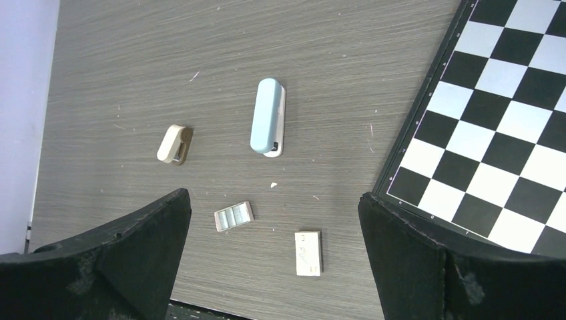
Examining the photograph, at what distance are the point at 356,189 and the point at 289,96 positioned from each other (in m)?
0.165

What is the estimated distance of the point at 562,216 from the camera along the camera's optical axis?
0.271 meters

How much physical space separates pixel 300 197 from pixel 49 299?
0.348 m

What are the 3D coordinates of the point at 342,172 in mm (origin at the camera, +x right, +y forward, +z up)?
(83, 378, -11)

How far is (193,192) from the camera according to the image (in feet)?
1.542

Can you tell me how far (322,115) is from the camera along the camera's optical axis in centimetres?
39.8

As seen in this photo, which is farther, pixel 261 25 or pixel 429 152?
pixel 261 25

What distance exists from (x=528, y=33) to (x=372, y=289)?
0.327 metres

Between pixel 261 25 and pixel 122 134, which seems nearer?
pixel 261 25

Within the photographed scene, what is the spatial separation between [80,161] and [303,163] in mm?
483

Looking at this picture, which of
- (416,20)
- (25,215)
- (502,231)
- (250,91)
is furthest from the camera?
(25,215)

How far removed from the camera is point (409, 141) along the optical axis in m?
0.331

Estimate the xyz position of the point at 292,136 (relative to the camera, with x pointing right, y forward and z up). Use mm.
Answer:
(18, 412, 39)

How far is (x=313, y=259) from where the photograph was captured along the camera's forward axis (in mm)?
365

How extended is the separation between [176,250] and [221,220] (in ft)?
1.034

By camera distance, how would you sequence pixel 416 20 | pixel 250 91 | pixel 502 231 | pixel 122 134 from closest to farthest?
1. pixel 502 231
2. pixel 416 20
3. pixel 250 91
4. pixel 122 134

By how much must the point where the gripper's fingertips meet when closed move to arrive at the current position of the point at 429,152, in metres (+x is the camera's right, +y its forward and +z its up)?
(0.171, 0.172, 0.031)

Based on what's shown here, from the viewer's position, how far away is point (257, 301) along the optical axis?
405mm

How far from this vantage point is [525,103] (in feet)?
0.956

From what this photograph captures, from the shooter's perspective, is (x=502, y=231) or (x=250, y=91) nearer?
(x=502, y=231)

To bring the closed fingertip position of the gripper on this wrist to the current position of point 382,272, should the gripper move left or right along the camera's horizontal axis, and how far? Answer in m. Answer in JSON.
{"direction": "right", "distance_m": 0.045}

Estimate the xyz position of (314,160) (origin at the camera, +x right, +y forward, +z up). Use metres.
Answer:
(0.048, 0.396, 0.005)

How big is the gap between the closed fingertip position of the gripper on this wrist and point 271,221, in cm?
26.9

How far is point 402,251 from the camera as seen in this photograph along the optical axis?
0.098 metres

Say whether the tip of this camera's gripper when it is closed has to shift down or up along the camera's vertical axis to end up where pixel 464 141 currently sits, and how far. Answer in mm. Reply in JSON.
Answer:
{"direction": "up", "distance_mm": 43}

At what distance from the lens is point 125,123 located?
0.551 metres

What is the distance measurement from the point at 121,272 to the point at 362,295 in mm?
332
